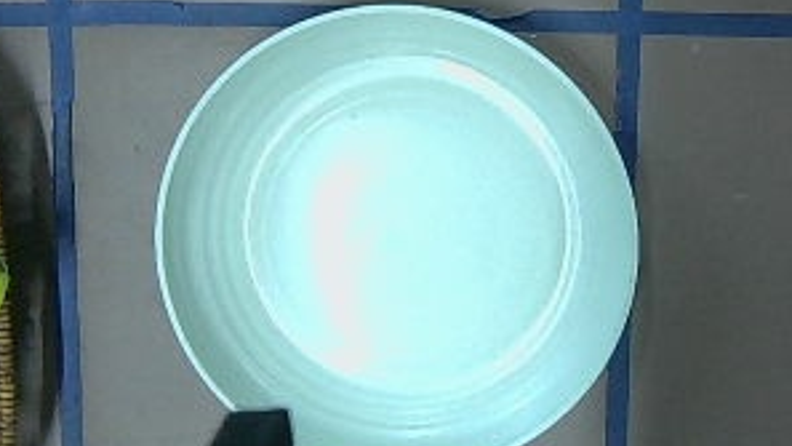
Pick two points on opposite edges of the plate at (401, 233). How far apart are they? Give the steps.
Actual size ~ 19.6 cm
Opposite edges: (156, 241), (636, 241)
Size in the image = 636 - 156 = 480 px
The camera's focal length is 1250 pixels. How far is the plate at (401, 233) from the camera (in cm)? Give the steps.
Distance = focal length * actual size / size in the image = 1250 * 19.6 / 480 = 51.0 cm
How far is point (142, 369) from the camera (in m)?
0.54
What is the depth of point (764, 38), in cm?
52.4
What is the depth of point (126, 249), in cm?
53.3
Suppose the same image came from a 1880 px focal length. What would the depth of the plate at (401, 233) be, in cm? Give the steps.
Distance = focal length * actual size / size in the image = 1880 * 19.6 / 480 = 76.8 cm
